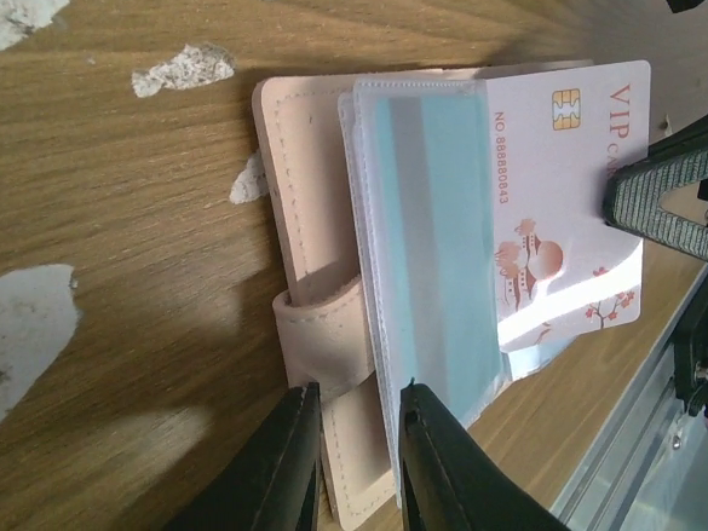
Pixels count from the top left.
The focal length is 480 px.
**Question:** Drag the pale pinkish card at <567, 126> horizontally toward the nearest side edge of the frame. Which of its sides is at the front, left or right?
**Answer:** right

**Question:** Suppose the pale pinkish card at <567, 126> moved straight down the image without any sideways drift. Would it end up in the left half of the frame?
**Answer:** no

